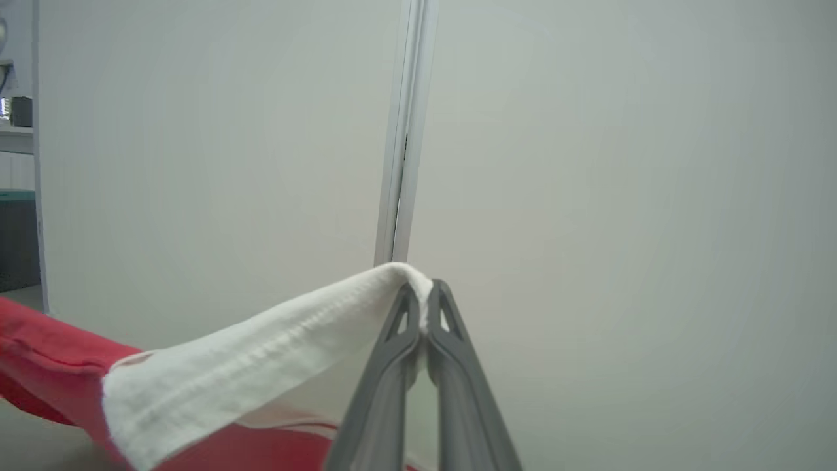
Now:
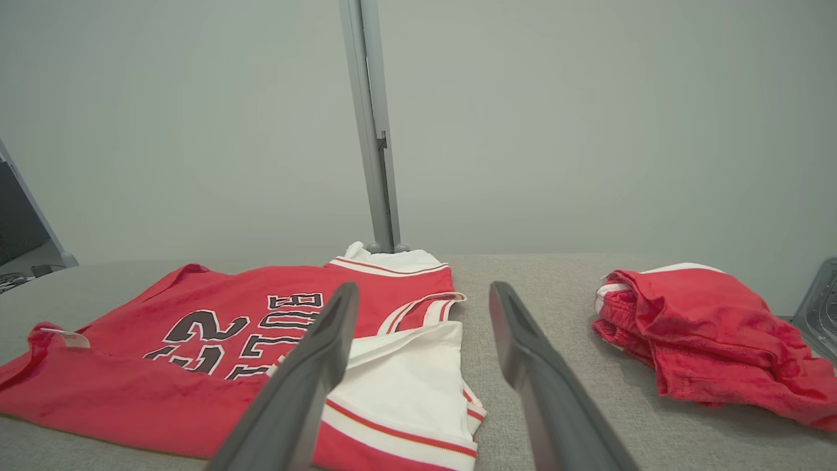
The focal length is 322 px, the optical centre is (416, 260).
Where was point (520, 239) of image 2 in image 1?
[514, 437]
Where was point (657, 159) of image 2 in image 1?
[669, 387]
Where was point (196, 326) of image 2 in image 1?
out of view
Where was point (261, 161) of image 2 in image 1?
[263, 289]
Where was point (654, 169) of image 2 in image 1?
[666, 396]
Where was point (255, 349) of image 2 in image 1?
out of view
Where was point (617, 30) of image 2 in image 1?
[632, 257]
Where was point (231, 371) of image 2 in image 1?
out of view
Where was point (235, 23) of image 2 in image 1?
[281, 170]
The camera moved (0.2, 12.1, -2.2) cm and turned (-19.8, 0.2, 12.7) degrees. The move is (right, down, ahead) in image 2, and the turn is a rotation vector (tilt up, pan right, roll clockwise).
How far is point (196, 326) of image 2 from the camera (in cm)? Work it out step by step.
Same point in image 1: out of view, so can't triangulate
Depth ≈ 32.1 cm
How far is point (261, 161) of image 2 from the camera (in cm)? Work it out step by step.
Same point in image 1: (263, 289)
Lens distortion: small
Corrected for the turn = (263, 289) rotated by (19.8, -0.2, -12.7) degrees = (258, 211)
Shift in y = 211 − 161 = 50 px
Pixels from centre = 211 − 260 = -49 px
Depth = (focal length × move down − pixels from centre × move ahead) / shift = (322 × 12.1 − (-49) × (-2.2)) / 50 = (3896.2 − 107.8) / 50 = 3788.4 / 50 = 75.8 cm
